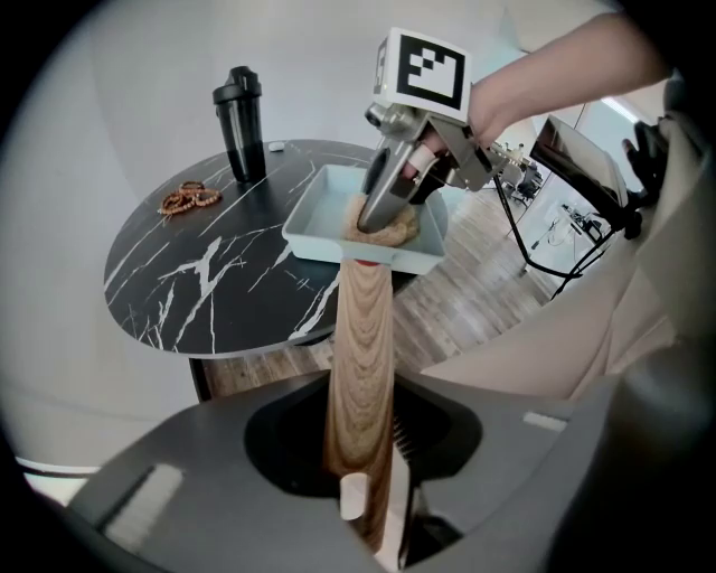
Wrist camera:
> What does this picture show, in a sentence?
It shows a hand using a marker-tagged gripper to reach into a light blue tray on a round black table.
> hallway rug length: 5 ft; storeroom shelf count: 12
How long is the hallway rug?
5 ft
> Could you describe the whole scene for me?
A round, dark marble-patterned table stands by a pale wall, holding a black bottle, some brown beads and a light blue tray. A person's hand holds a metal gripper tool with a black-and-white marker cube on it, reaching into the tray where there is a tan cloth-like item. A wood-grained piece extends from the grey device in the foreground, and a room with a wood-look floor is visible on the right.
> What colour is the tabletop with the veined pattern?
It's black with white veins.
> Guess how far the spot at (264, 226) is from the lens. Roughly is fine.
20 centimetres
